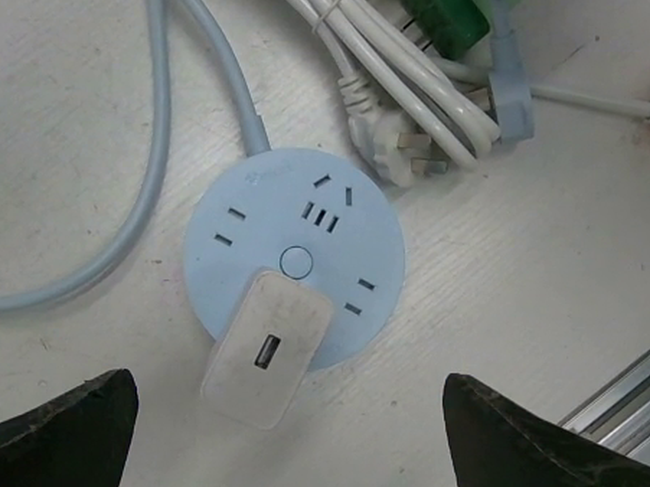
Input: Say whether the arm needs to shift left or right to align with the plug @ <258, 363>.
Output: With respect to the fingers, the plug @ <258, 363> is located on the left.
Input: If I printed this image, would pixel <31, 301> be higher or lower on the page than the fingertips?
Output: In the image, pixel <31, 301> appears higher than the fingertips.
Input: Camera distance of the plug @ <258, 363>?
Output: The plug @ <258, 363> lies at roughly 20.1 cm from the camera.
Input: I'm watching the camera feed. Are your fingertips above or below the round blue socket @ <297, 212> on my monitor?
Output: In the frame, the fingertips are below the round blue socket @ <297, 212>.
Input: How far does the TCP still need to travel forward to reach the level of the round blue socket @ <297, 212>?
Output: Only counting the approach direction, the round blue socket @ <297, 212> is forward of the fingertip plane by 11.4 cm.
